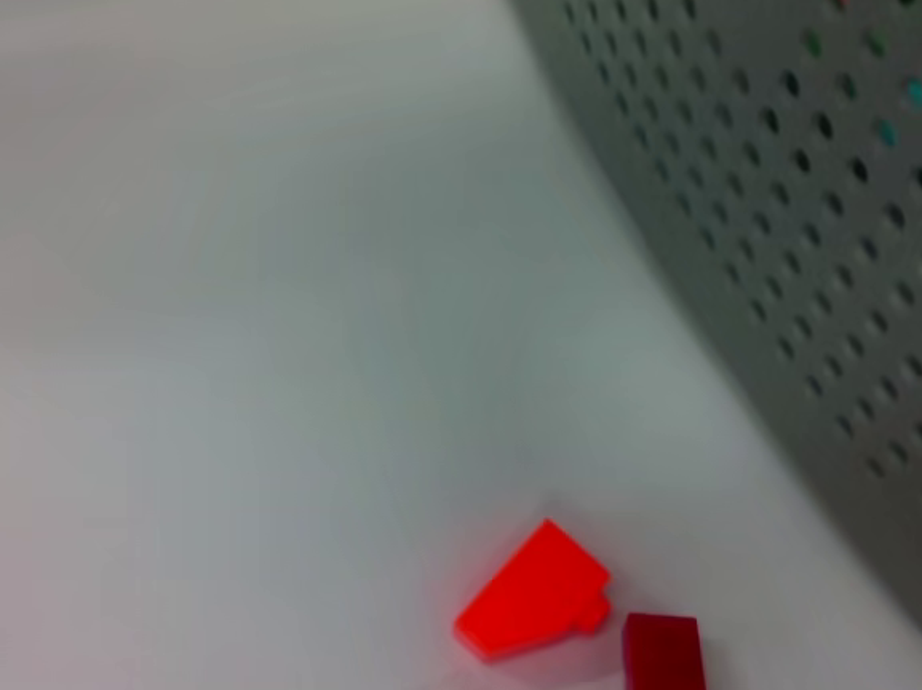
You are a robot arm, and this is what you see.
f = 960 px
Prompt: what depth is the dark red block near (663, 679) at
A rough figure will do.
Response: Roughly 211 millimeters

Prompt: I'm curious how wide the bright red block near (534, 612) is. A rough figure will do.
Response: Roughly 21 millimeters

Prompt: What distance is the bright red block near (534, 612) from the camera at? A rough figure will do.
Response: Roughly 219 millimeters

